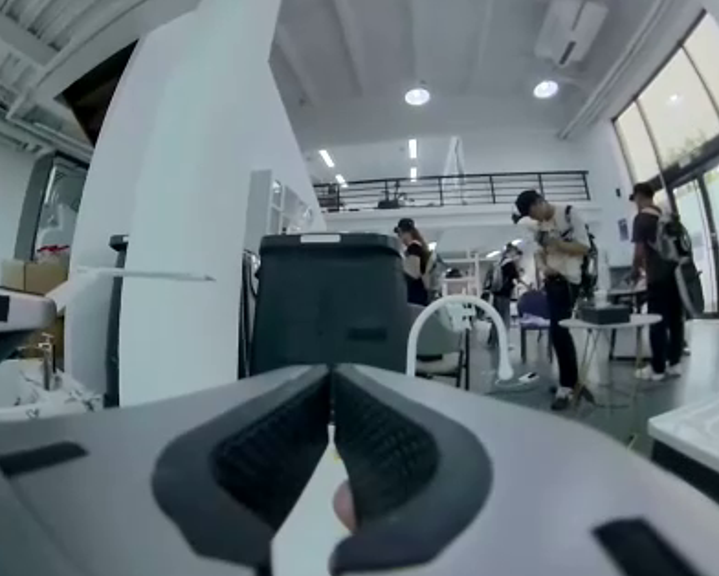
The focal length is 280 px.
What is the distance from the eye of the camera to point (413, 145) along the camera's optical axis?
18.029 ft

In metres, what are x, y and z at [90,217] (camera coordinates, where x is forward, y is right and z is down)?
(0.902, -1.210, -0.255)

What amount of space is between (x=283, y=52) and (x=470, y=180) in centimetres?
459.7

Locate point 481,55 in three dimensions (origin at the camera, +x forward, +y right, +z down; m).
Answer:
(3.719, 2.343, -4.034)

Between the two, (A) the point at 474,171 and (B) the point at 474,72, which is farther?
(A) the point at 474,171

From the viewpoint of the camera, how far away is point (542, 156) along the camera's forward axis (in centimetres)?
502.7

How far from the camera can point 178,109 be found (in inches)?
21.61

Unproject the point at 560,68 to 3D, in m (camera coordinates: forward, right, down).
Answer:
(3.601, 3.960, -3.853)

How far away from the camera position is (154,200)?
21.59 inches

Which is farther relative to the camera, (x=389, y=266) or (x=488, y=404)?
(x=389, y=266)

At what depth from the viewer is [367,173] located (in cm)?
607.5

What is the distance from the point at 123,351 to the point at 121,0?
184.2 centimetres

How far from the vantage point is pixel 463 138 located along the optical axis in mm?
5271

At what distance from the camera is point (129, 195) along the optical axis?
35.32 inches

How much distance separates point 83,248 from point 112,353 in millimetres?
489

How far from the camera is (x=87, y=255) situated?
0.905m

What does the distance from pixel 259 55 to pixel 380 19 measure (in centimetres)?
430.9

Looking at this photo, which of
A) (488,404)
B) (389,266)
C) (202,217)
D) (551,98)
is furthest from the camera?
(551,98)

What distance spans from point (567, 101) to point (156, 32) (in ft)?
23.594

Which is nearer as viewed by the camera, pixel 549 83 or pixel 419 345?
pixel 419 345

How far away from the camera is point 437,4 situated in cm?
282.0

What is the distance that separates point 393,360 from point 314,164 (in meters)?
5.954

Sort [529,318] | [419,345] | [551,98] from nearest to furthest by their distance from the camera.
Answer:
1. [419,345]
2. [529,318]
3. [551,98]
